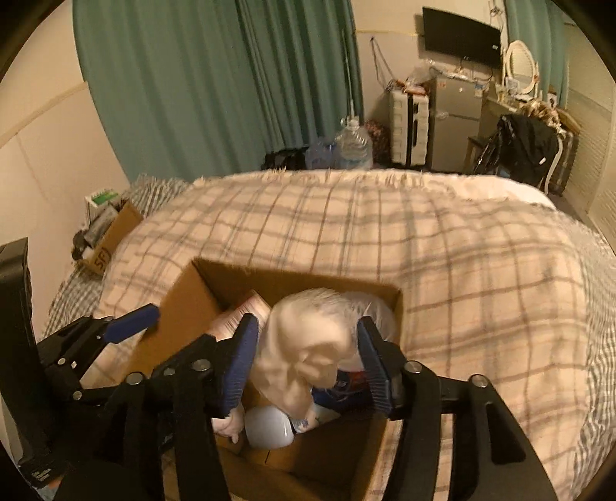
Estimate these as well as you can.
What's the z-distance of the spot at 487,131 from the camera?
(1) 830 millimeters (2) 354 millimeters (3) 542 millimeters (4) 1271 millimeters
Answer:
4
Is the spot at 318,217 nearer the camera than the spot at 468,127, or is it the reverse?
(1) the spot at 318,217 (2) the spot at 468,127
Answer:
1
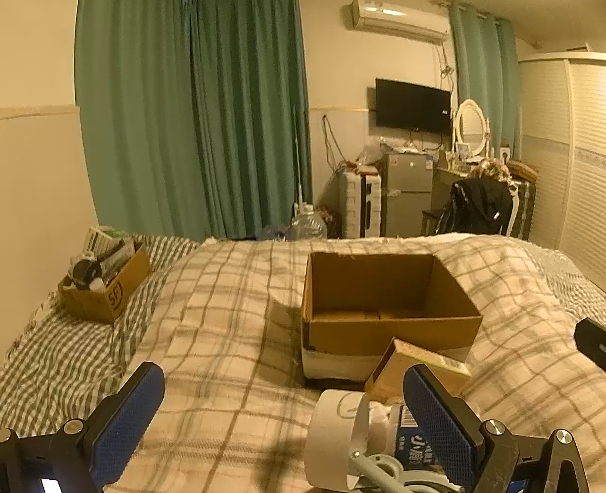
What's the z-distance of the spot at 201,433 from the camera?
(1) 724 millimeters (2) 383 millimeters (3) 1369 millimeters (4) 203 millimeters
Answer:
4
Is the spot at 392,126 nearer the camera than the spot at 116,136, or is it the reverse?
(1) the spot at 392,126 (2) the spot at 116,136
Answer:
2
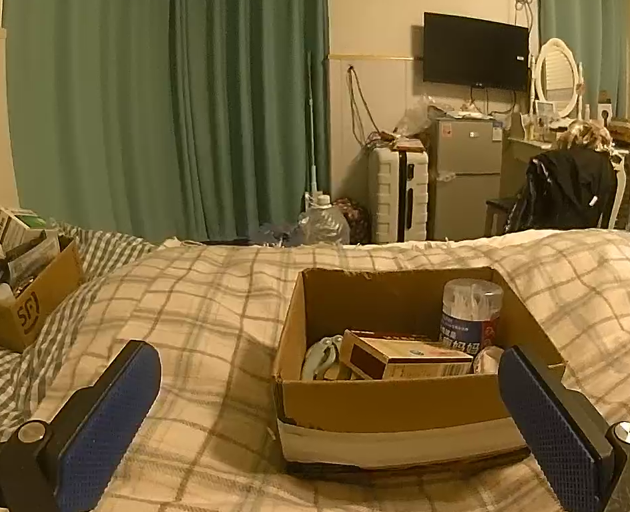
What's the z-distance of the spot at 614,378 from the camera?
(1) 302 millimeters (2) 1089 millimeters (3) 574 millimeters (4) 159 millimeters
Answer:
1
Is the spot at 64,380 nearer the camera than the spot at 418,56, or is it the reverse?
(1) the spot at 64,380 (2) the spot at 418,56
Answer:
1
